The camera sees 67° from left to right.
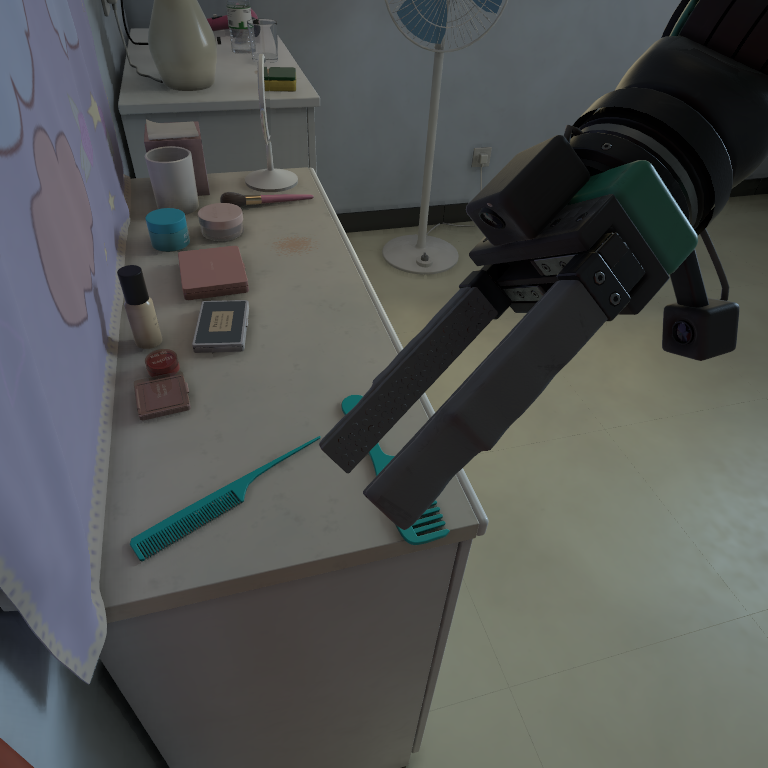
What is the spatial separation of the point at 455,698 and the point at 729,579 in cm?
73.5

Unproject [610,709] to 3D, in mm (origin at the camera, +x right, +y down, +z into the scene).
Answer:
(450, 646, 1153)

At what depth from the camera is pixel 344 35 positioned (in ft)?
6.925

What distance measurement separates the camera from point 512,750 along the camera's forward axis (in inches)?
42.97

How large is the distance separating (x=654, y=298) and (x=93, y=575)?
230.1cm

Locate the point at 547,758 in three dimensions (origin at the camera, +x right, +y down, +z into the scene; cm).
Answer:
(30.5, 69.9, 108.4)

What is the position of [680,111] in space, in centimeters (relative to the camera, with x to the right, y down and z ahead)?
(10.8, -9.9, 21.2)

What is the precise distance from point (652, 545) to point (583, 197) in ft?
4.749

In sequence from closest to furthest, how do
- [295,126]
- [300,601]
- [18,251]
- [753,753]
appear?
[18,251]
[300,601]
[753,753]
[295,126]

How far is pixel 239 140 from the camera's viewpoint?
140.0cm

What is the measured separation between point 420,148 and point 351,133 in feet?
1.021

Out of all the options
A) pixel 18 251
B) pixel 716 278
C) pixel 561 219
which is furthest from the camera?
pixel 716 278

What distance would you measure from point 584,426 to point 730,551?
0.494 meters

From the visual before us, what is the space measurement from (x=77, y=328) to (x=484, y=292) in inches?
18.87

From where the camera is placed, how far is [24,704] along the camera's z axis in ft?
1.344

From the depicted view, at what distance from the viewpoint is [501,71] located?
2.352m

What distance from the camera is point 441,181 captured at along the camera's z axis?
259.3 cm

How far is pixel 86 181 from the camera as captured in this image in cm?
73.9

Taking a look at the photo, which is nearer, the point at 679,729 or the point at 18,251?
the point at 18,251

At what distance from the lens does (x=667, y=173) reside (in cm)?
21.1

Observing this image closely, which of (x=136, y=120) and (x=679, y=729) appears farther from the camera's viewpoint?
(x=136, y=120)

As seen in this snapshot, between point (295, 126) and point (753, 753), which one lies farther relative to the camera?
point (295, 126)

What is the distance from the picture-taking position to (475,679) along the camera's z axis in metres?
1.185
